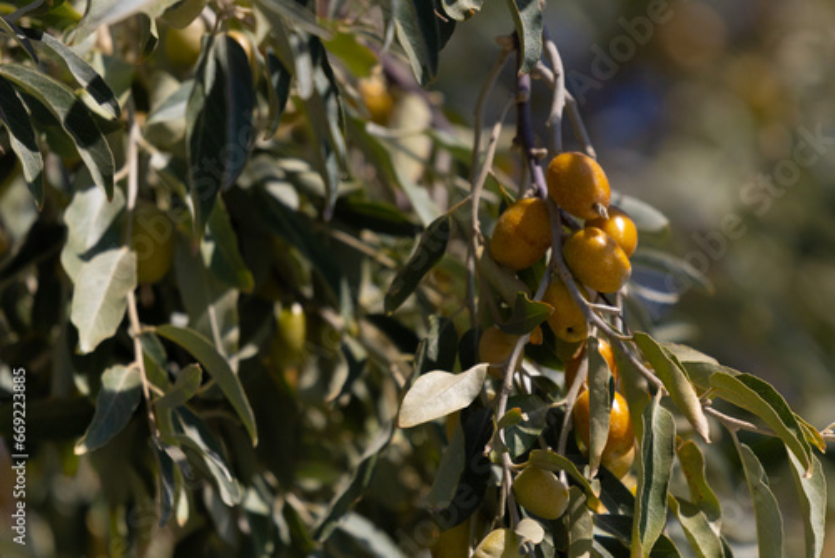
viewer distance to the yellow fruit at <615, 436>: 12.0 inches
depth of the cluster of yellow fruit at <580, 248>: 11.9 inches
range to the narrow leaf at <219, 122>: 13.4 inches
